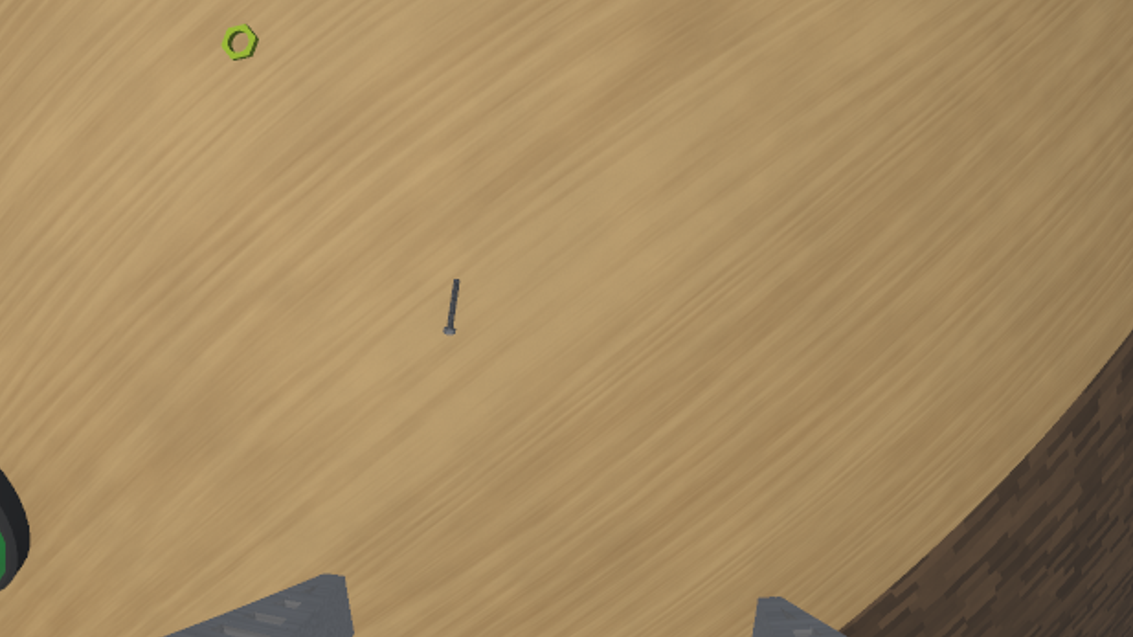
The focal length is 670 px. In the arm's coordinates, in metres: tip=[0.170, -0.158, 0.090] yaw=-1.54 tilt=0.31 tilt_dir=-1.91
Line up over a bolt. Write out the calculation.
Bolt: at (452, 309)
Spot straight below the gripper: (463, 329)
Gap right in the picture ≈ -0.005 m
Gap up in the picture ≈ 0.010 m
Picture right, in the arm's axes = (cos(yaw), sin(yaw)) = (cos(-1.54), sin(-1.54)) = (0.031, -1.000)
Picture up, in the arm's axes = (-sin(yaw), cos(yaw)) = (1.000, 0.031)
Move = gap right * picture right + gap up * picture up = -0.005 * (0.031, -1.000) + 0.010 * (1.000, 0.031) = (0.010, 0.005) m
Target = tip + move = (0.170, -0.158) + (0.010, 0.005) = (0.180, -0.153) m
Distance to move = sqrt(0.010^2 + 0.005^2) = 0.011 m
Lined up before moving (within 0.02 m)? 0.011 < 0.02, so yes
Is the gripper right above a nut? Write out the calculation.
Nut: at (230, 39)
Spot straight below the gripper: (463, 329)
Gap right in the picture ≈ -0.094 m
Gap up in the picture ≈ 0.124 m
Picture right, in the arm's axes = (cos(yaw), sin(yaw)) = (cos(-1.54), sin(-1.54)) = (0.031, -1.000)
Picture up, in the arm's axes = (-sin(yaw), cos(yaw)) = (1.000, 0.031)
Move = gap right * picture right + gap up * picture up = -0.094 * (0.031, -1.000) + 0.124 * (1.000, 0.031) = (0.121, 0.098) m
Target = tip + move = (0.170, -0.158) + (0.121, 0.098) = (0.291, -0.060) m
Distance to move = sqrt(0.121^2 + 0.098^2) = 0.156 m
Lined up (within 0.02 m)? 0.156 >= 0.02, so no
